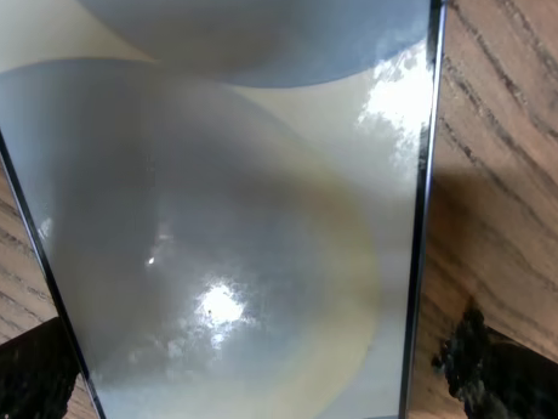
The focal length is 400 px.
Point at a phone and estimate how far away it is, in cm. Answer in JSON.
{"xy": [210, 108], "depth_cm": 6.7}
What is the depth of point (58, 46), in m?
0.064
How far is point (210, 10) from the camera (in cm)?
6.1
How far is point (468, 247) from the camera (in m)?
0.084
